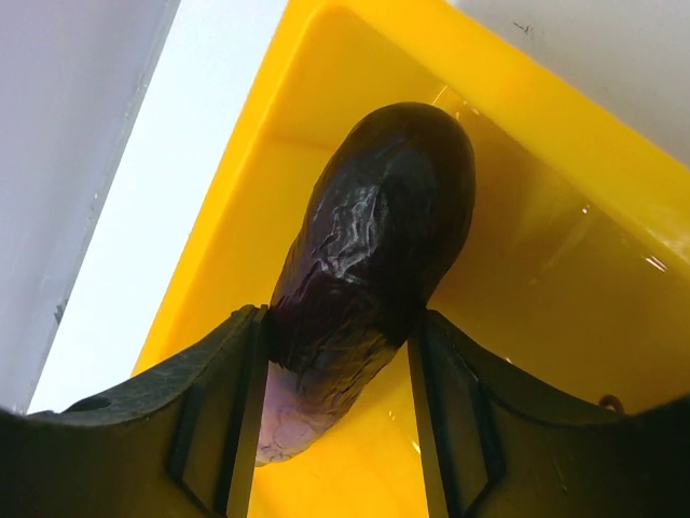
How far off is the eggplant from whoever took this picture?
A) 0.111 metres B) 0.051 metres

A)

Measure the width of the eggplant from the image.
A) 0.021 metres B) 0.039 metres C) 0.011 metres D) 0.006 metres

B)

